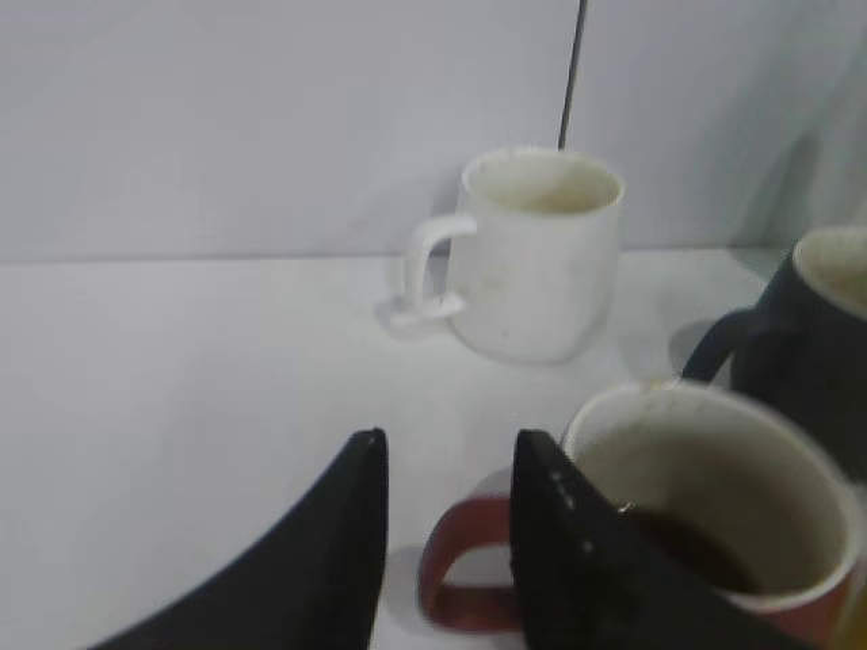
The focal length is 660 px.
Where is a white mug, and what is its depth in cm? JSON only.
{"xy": [531, 230], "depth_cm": 30.5}
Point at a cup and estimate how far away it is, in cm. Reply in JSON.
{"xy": [687, 452], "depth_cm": 22.7}
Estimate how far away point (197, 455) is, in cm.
28.8
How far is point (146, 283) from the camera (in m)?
0.393
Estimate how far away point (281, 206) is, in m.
0.405
